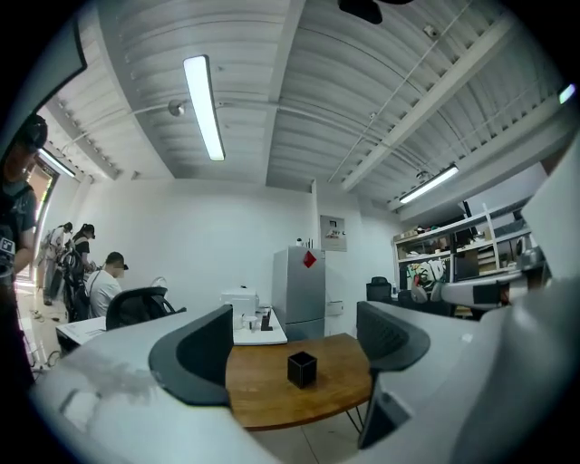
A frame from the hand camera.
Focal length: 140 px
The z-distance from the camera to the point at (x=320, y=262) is 161 centimetres.
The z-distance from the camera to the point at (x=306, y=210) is 238 centimetres.
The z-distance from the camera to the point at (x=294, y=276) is 143 centimetres.
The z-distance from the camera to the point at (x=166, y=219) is 176 centimetres.
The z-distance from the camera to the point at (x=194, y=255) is 174 centimetres.
